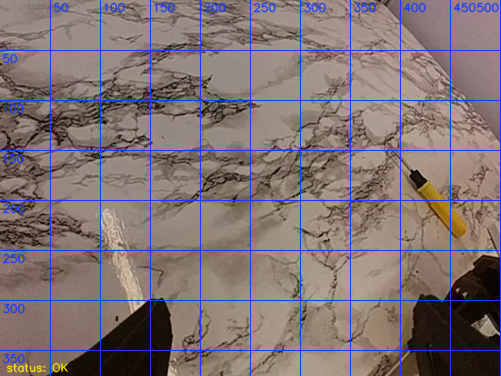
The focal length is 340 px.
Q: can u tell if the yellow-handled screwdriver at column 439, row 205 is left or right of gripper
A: right
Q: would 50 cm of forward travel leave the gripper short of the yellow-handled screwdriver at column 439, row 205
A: no
